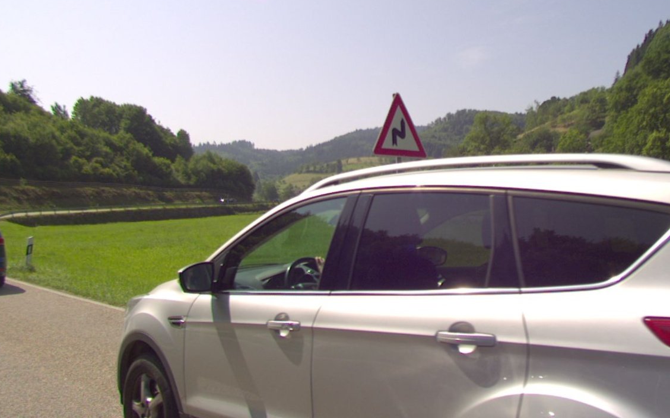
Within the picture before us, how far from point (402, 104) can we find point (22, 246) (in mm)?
8380

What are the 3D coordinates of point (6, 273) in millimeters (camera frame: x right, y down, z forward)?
(-5752, 1109, 11442)

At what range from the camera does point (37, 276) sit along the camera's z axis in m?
15.3

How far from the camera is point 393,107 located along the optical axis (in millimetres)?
6758

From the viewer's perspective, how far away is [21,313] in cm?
972

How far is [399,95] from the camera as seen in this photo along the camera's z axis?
683 cm

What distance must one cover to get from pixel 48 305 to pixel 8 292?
2.10 meters

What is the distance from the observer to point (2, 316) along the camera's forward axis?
9.54 metres

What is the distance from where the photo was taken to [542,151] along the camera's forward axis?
2026 millimetres

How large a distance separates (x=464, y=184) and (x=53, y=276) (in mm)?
15896

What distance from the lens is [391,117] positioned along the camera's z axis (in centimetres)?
671

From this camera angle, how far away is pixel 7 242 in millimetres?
11541

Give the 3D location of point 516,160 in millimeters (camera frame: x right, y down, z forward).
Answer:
(665, -170, 2072)

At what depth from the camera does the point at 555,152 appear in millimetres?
1980

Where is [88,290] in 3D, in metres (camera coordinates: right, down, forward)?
(-4.75, 1.56, 12.42)
